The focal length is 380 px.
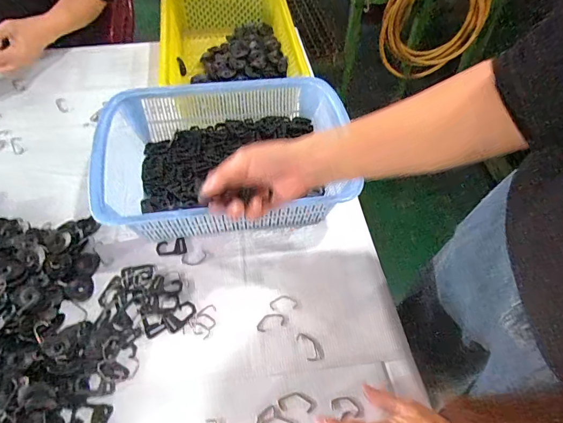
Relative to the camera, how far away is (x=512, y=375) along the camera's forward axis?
1.168ft

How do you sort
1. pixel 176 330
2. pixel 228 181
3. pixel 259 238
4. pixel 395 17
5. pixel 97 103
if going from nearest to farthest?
pixel 228 181, pixel 176 330, pixel 259 238, pixel 97 103, pixel 395 17

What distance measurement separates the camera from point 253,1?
85.1cm

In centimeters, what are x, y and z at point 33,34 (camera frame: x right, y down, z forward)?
(-48.7, -34.7, 76.3)

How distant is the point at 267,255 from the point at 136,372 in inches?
8.81

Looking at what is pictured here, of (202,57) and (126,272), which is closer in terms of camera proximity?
(126,272)

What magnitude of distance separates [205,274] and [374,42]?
4.136ft

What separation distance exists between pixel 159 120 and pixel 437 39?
1.186 metres

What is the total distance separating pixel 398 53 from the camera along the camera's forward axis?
143.1cm

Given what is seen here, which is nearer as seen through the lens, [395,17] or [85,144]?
[85,144]

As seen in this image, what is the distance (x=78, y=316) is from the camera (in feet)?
1.608

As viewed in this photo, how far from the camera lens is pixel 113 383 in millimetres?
444

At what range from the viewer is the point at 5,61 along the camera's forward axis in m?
0.680

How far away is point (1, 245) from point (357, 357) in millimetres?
493

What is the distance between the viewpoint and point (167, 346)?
474mm

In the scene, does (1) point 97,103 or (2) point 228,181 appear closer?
(2) point 228,181

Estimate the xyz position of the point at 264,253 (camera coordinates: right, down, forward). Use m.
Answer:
(-0.025, 0.062, 0.554)

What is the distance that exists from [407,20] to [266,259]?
3.714 ft

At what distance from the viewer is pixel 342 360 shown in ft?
1.535

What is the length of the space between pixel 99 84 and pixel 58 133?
151 mm

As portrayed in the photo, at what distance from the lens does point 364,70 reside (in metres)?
1.543

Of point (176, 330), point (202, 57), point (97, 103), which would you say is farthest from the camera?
point (202, 57)

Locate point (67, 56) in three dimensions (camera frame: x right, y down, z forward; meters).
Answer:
(-0.458, -0.331, 0.829)
